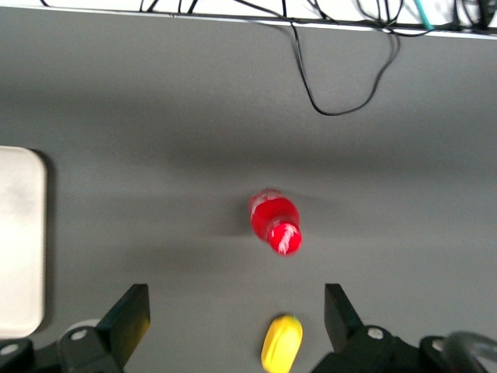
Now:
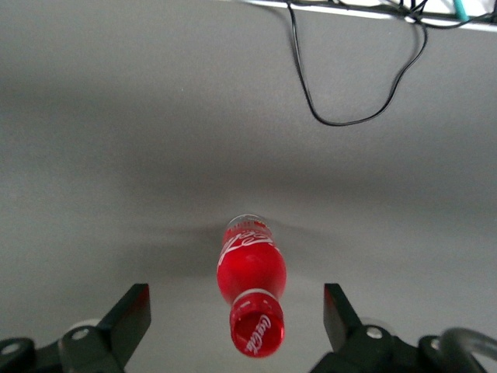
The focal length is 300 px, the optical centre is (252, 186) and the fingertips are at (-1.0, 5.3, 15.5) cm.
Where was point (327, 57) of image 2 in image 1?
[323, 63]
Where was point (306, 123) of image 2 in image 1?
[309, 114]
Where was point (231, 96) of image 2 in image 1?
[250, 95]
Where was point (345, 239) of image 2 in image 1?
[350, 206]
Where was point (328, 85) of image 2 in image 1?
[324, 84]
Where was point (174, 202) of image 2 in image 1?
[209, 179]
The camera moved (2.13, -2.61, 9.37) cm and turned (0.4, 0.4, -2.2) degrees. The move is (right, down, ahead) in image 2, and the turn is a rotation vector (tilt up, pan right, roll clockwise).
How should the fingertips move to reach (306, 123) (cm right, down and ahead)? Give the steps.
Match in image 1: (309, 114)
Lens distortion: small
Without the rotation = (309, 114) rotated by (-0.4, -0.4, 2.2) degrees = (309, 118)
Disparity in y = 118 − 123 = -5 px, too small to triangulate
Estimated depth ≈ 31.9 cm
Right of the camera = (x − centre x) × depth ÷ focal length = (306 − 252) × 31.9 ÷ 300 = 5.7 cm
Down from the camera = (y − centre y) × depth ÷ focal length = (123 − 186) × 31.9 ÷ 300 = -6.7 cm
From the fingertips = (right, down, depth) − fingertips = (5.7, -6.7, 31.9) − (-1.0, 5.3, 15.5) = (6.7, -12.0, 16.4) cm
Between the fingers? no
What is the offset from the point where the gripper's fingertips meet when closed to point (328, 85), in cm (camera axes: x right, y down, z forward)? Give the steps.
Match in image 1: (324, 84)
Lens distortion: small
Without the rotation = (324, 84) rotated by (-0.4, -0.4, 2.2) degrees = (325, 89)
Disparity in y = 89 − 85 = 4 px, too small to triangulate
Estimated depth ≈ 31.7 cm
Right of the camera = (x − centre x) × depth ÷ focal length = (328 − 252) × 31.7 ÷ 300 = 8.0 cm
Down from the camera = (y − centre y) × depth ÷ focal length = (85 − 186) × 31.7 ÷ 300 = -10.7 cm
From the fingertips = (right, down, depth) − fingertips = (8.0, -10.7, 31.7) − (-1.0, 5.3, 15.5) = (9.0, -16.0, 16.2) cm
Between the fingers? no
